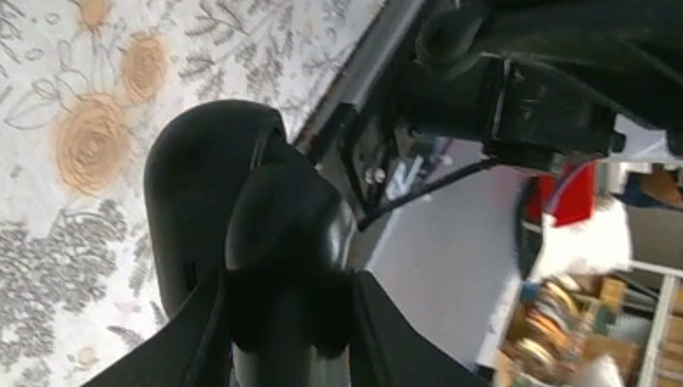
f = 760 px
- What is the distance between the camera and the spot at (477, 0)? (Unit: m) Digits only.
= 0.194
- How far does the spot at (351, 365) lie from the point of view of this shot? (Unit: m) Digits only.
= 0.135
- Which of the spot at (359, 81) or the spot at (556, 326) is the shorter distance from the camera?
= spot at (359, 81)
- Guess how far the spot at (225, 207) is from the lens. (Unit: m) Digits only.
= 0.140
- Work out how far the spot at (200, 62) is from the camera's viewpoint. (Unit: m) Digits only.
= 0.352
- Camera distance of the spot at (403, 67)? (Unit: m) Digits only.
= 0.539
- Quick check: how far is the spot at (403, 67) from the spot at (477, 0)? (Unit: m) Digits only.
= 0.347
